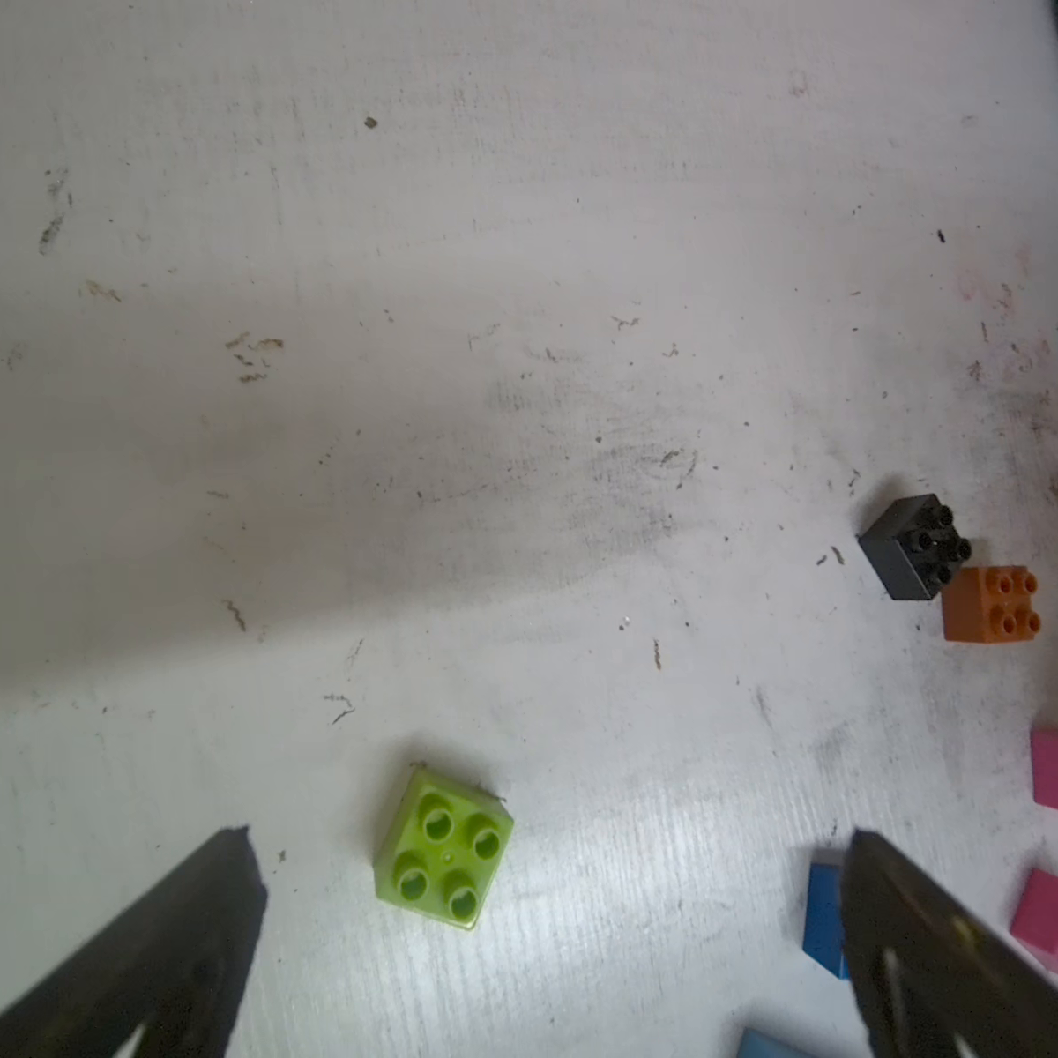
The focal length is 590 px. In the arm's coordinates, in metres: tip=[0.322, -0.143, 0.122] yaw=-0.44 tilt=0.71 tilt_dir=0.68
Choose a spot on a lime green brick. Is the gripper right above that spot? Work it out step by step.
Lime green brick: pixel (443, 848)
Spot straight below the gripper: (434, 742)
Offset right in the picture: about 0.000 m
Offset up in the picture: about -0.025 m
Picture right, in the arm's axes = (cos(yaw), sin(yaw)) = (cos(-0.44), sin(-0.44)) = (0.905, -0.426)
Picture up, in the arm's axes = (-sin(yaw), cos(yaw)) = (0.426, 0.905)
Move = offset right * picture right + offset up * picture up = 0.000 * (0.905, -0.426) + (-0.025) * (0.426, 0.905) = (-0.011, -0.023) m
Target = tip + move = (0.322, -0.143) + (-0.011, -0.023) = (0.311, -0.166) m
Distance to move = sqrt((-0.011)^2 + (-0.023)^2) = 0.025 m
Lined up (within 0.02 m)? 0.025 >= 0.02, so no
